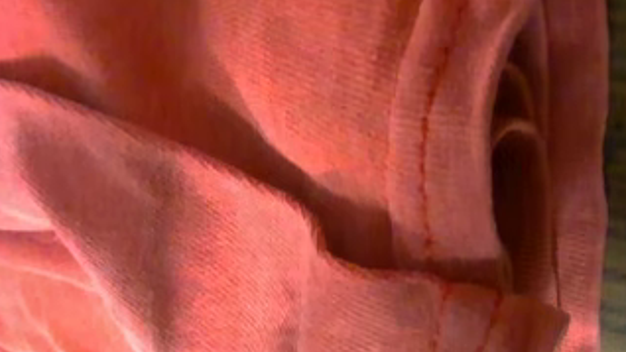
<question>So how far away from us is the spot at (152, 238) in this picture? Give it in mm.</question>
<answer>108</answer>
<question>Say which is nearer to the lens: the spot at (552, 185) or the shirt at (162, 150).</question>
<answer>spot at (552, 185)</answer>
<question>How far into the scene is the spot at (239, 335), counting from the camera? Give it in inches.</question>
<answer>4.0</answer>
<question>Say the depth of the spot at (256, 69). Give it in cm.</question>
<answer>9.6</answer>
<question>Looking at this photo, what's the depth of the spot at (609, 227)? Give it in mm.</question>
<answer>83</answer>
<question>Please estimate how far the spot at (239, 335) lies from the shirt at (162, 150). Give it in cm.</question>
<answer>3.2</answer>
